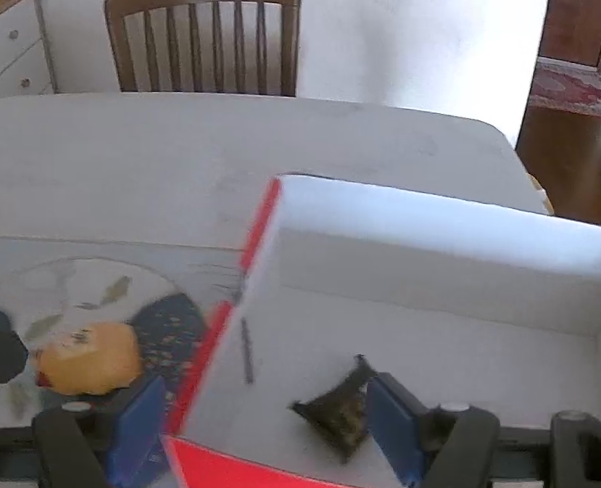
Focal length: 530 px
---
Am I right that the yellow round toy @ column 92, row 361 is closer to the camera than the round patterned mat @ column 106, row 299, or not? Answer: Yes
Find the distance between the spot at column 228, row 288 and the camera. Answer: Roughly 0.445 m from the viewpoint.
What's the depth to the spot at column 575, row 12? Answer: About 2.572 m from the camera.
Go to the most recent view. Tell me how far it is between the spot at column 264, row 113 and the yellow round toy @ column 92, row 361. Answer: About 0.416 m apart.
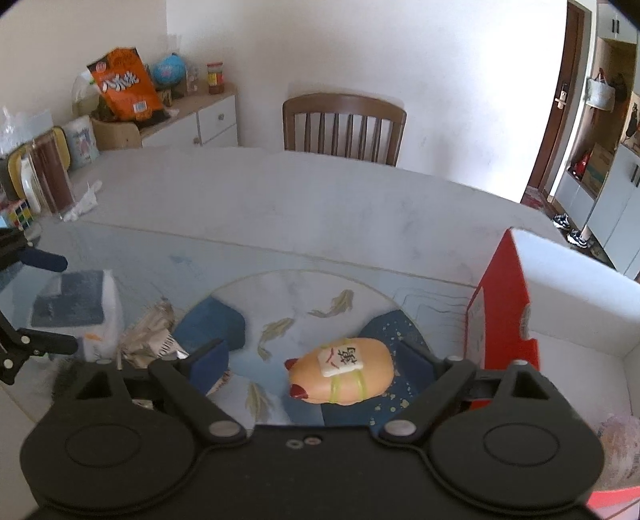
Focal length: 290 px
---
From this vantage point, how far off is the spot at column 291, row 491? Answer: 0.038 m, roughly.
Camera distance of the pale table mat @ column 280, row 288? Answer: 0.306 m from the camera.
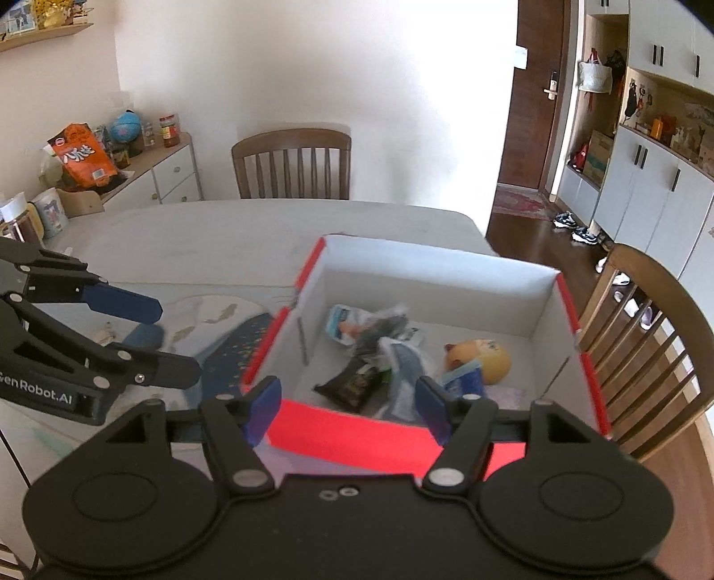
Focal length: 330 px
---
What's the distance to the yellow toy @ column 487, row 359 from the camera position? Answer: The camera is 0.303 m from the yellow toy @ column 487, row 359.
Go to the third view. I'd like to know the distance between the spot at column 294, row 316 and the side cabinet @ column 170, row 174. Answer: Roughly 1.131 m.
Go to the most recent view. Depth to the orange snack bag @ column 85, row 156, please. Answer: About 0.659 m from the camera.
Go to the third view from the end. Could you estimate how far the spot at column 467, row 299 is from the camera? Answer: 0.410 m.
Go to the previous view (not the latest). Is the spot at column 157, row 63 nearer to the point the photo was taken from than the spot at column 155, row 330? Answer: No
